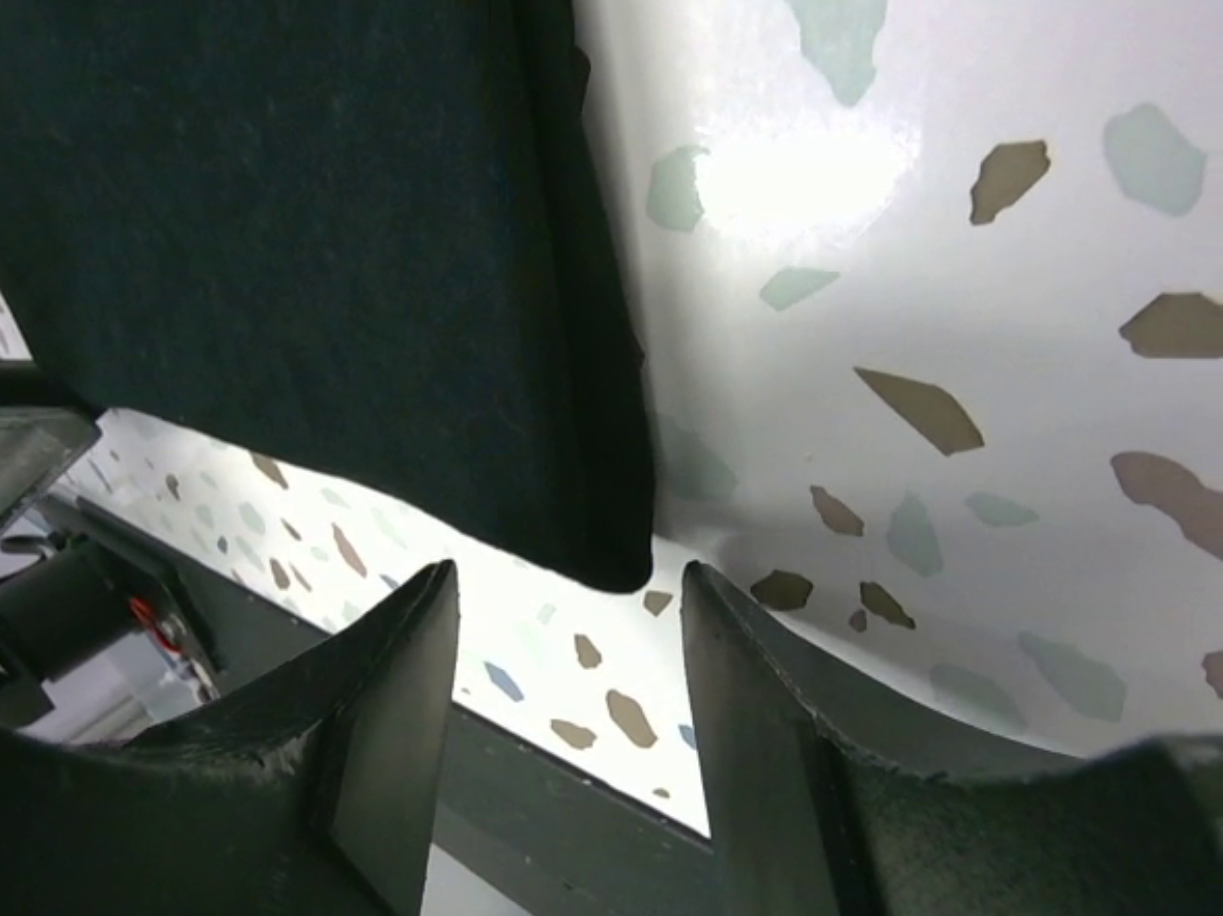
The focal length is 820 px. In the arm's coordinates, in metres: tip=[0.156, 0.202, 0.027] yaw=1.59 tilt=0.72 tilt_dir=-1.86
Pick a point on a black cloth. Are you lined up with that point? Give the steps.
Black cloth: pixel (285, 212)
Going straight down, the gripper lands at: (596, 557)
Error right in the image ≈ -0.079 m
Error up in the image ≈ 0.049 m
Image right, in the arm's axes = (cos(yaw), sin(yaw)) = (cos(1.59), sin(1.59)) = (-0.019, 1.000)
Image up, in the arm's axes = (-sin(yaw), cos(yaw)) = (-1.000, -0.019)
Move = error right * image right + error up * image up = -0.079 * (-0.019, 1.000) + 0.049 * (-1.000, -0.019) = (-0.047, -0.080) m
Goal = tip + move = (0.156, 0.202) + (-0.047, -0.080) = (0.109, 0.122) m
Distance to move = sqrt((-0.047)^2 + (-0.080)^2) = 0.093 m
Lined up (within 0.02 m)? 0.093 >= 0.02, so no
